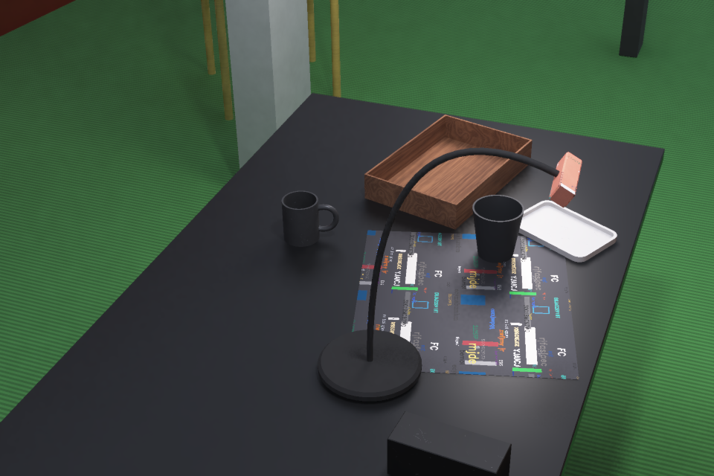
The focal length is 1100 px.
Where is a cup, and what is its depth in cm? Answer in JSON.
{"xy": [497, 227], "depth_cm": 187.6}
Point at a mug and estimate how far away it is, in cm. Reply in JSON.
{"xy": [304, 218], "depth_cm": 195.2}
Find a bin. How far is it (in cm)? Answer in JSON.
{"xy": [450, 178], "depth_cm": 217.2}
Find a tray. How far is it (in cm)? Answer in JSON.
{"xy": [565, 231], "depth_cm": 200.7}
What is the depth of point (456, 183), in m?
2.157
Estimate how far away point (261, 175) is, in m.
2.200
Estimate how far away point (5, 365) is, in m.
2.679
